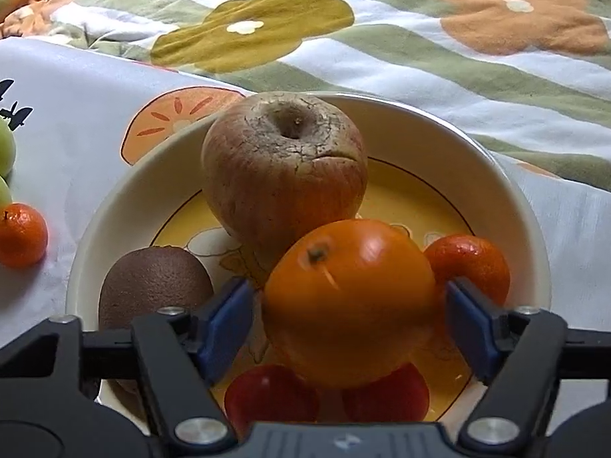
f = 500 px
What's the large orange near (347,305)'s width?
approx. 4.9 cm
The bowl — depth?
approx. 23.9 cm
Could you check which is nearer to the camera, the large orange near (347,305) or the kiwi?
the large orange
